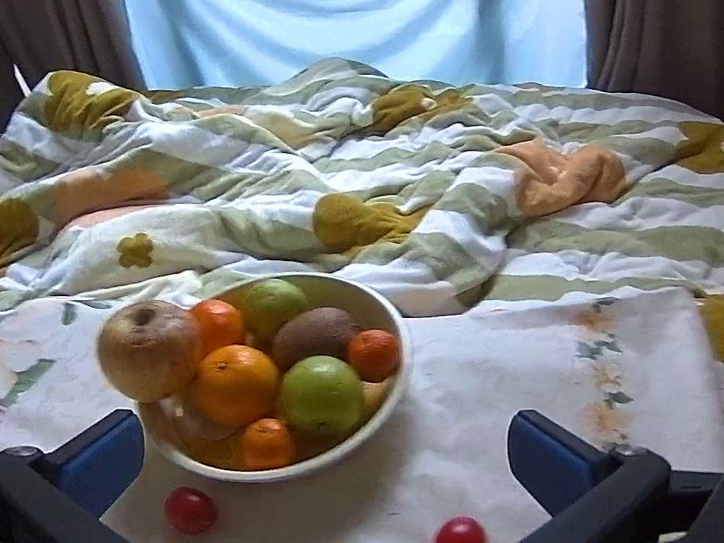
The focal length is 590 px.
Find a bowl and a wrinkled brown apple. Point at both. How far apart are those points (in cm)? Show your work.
Bowl: at (362, 303), depth ≈ 44.0 cm
Wrinkled brown apple: at (150, 342), depth ≈ 34.9 cm
Gap in the image plane ≈ 13.9 cm
Depth gap = 44.0 - 34.9 = 9.1 cm
Total distance = √(gap in the image plane² + depth gap²) = √(13.9² + 9.1²) = 16.6 cm
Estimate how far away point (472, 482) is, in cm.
33.2
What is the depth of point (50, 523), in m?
0.068
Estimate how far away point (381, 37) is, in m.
1.464
